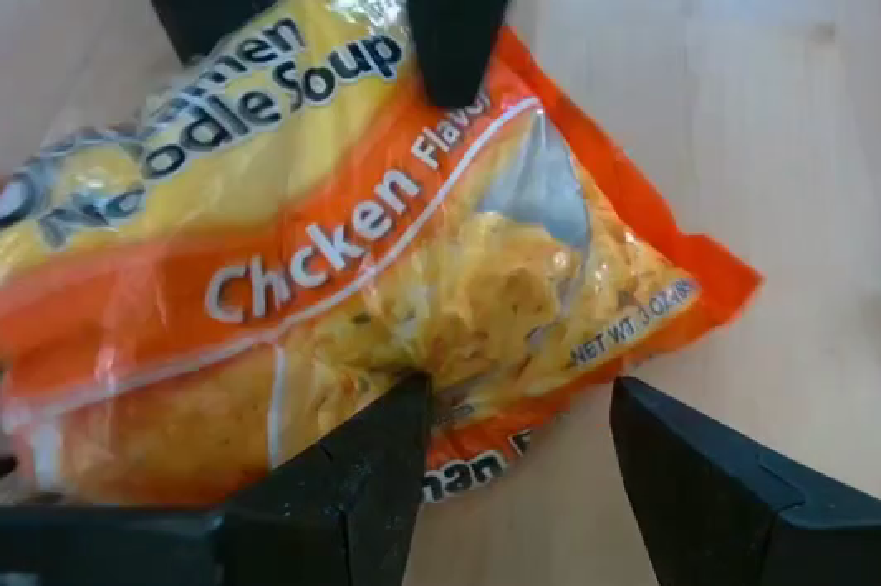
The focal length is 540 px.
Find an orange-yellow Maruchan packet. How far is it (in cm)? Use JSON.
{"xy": [285, 245], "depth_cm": 9.2}
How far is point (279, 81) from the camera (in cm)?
9.8
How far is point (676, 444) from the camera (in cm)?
7.8
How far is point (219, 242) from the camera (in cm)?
8.9
